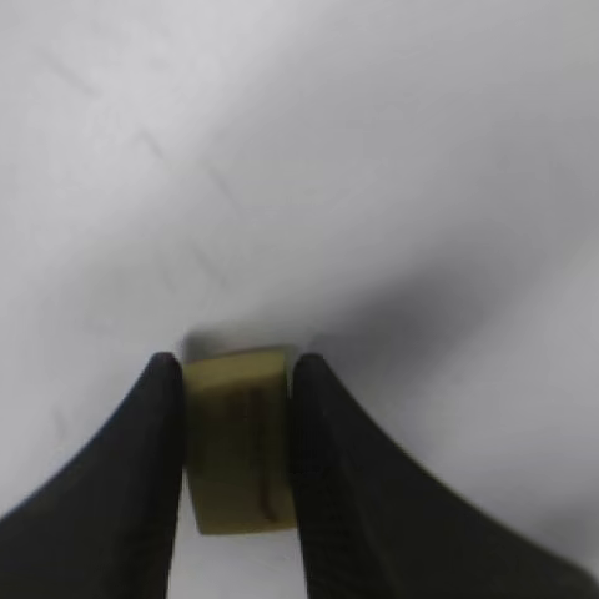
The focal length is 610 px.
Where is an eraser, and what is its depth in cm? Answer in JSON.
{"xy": [240, 438], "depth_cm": 11.5}
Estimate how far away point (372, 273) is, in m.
0.122
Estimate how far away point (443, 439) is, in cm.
13.3
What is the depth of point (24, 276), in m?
0.125
